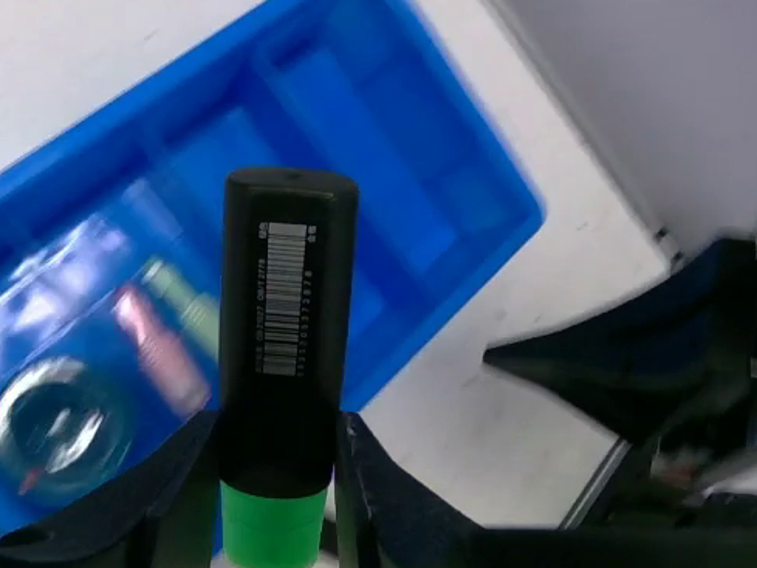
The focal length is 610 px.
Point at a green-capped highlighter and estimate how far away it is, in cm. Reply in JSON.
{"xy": [288, 217], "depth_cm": 10.6}
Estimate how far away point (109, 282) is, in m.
0.35
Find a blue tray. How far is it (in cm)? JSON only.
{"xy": [330, 78], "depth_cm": 41.6}
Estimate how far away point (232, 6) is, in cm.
39.4
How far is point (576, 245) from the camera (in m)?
0.50
